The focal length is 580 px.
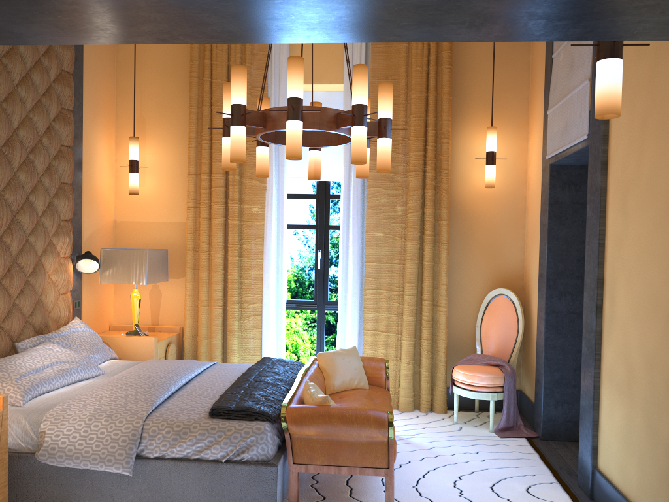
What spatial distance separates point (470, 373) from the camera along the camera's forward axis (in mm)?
4730

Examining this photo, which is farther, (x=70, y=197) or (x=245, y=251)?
(x=245, y=251)

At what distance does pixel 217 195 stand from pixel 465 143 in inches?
91.4

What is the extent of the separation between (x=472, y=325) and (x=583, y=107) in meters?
2.32

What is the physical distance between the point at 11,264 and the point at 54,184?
757 millimetres

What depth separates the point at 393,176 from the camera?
5.25 m

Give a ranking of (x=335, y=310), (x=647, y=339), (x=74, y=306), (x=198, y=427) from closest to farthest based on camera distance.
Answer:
(x=647, y=339), (x=198, y=427), (x=74, y=306), (x=335, y=310)

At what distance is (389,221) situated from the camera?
5263 mm

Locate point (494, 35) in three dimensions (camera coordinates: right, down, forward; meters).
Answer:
(0.46, -0.65, 1.67)

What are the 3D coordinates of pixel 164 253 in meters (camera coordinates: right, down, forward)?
(-1.54, -0.09, 5.28)

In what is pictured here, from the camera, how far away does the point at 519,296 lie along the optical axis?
533 centimetres

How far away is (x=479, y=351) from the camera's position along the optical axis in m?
5.21

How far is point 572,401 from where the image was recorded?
4.53m

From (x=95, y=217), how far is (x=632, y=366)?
14.6 feet

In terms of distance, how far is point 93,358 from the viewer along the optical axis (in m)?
4.32

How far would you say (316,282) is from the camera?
18.8 feet

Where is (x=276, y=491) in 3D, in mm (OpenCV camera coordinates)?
(-303, 1199, 3039)

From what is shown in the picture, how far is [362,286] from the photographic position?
538cm

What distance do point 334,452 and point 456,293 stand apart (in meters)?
2.59

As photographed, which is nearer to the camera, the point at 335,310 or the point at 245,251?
the point at 245,251

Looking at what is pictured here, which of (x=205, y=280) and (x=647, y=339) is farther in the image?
(x=205, y=280)

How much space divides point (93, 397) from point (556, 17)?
3.10 m

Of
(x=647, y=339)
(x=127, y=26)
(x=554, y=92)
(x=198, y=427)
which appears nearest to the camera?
(x=127, y=26)
